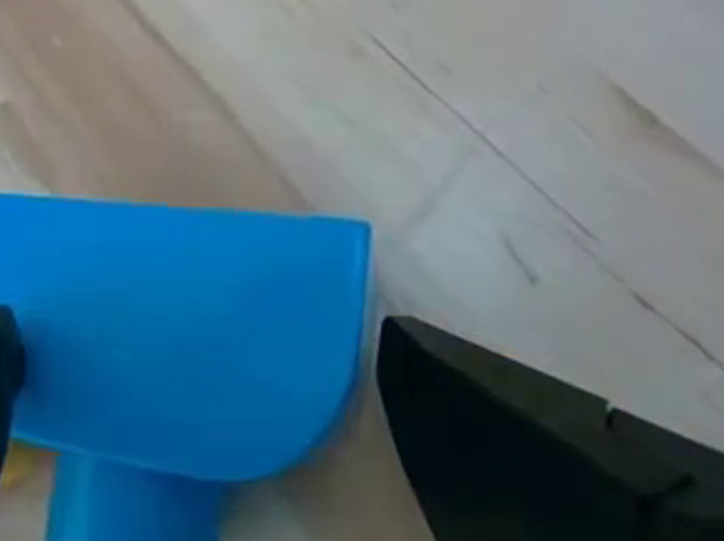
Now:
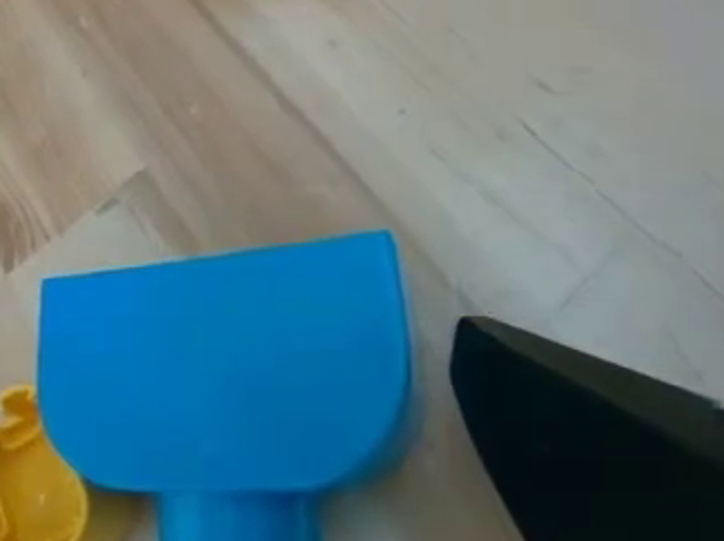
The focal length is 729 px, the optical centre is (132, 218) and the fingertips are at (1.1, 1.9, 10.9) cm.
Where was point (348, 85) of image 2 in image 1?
[210, 8]
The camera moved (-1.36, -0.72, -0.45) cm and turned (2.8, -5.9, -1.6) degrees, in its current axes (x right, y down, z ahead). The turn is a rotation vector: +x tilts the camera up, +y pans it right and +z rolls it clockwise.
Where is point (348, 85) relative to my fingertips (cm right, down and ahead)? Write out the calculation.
Same point in image 1: (210, 8)
Lens distortion: small
With the camera's turn undone = (210, 8) rotated by (-2.8, 5.9, 1.6) degrees = (291, 46)
Shift in x = 291 - 348 = -57 px
Pixels from centre = 291 - 132 = 159 px
Depth = (focal length × move right - pixels from centre × move ahead) / shift = (729 × (-1.36) - 159 × (-0.45)) / (-57) = (-991.44 - (-71.55)) / (-57) = -919.89 / (-57) = 16.1 cm
Right of the camera = (x - centre x) × depth / focal length = (348 - 132) × 16.1 / 729 = 4.8 cm
Down from the camera = (y - centre y) × depth / focal length = (85 - 218) × 16.1 / 729 = -2.9 cm
From the fingertips = (right, down, depth) - fingertips = (4.8, -2.9, 16.1) - (1.1, 1.9, 10.9) = (3.7, -4.8, 5.2) cm
Between the fingers? no
